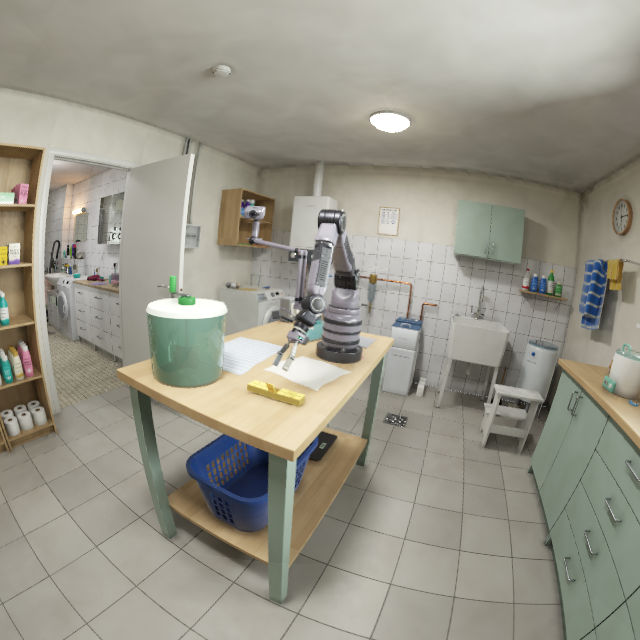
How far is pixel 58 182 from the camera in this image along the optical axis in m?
3.616

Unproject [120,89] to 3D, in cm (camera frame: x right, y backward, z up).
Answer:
(-138.3, -141.4, 159.8)

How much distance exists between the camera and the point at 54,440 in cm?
149.7

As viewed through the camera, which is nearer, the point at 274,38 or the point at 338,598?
the point at 338,598

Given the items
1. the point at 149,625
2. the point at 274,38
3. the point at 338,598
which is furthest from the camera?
the point at 274,38

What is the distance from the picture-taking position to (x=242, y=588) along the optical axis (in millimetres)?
921

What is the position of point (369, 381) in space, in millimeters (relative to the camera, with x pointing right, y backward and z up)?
(552, -3390, -686)

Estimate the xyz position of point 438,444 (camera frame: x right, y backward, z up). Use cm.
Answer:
(92.7, -217.8, -97.4)

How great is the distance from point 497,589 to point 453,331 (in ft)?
6.999

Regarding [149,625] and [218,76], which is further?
[218,76]

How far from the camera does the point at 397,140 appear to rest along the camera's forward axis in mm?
2393

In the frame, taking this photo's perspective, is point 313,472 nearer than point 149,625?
No

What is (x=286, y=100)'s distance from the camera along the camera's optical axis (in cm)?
183.5

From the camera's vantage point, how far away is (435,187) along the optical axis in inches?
118.69

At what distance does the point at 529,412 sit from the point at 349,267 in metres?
2.009

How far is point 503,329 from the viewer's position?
2.705 m

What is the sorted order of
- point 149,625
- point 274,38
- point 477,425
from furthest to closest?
point 477,425, point 274,38, point 149,625

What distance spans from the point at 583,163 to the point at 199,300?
2.974 metres

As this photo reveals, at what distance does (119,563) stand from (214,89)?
9.073 ft

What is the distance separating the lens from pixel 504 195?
2.724 metres

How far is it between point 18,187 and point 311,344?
205.1 cm

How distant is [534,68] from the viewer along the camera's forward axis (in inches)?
36.07

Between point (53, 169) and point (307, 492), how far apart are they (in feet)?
16.423
